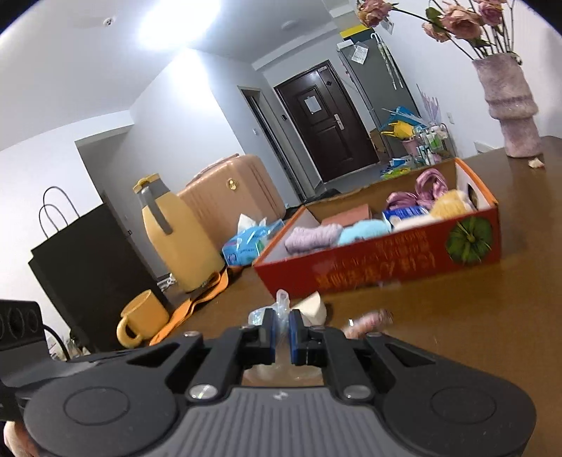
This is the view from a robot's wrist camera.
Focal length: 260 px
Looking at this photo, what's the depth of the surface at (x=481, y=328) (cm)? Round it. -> 17 cm
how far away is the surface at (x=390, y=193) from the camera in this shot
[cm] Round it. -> 45 cm
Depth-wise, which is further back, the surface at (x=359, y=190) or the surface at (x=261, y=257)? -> the surface at (x=359, y=190)
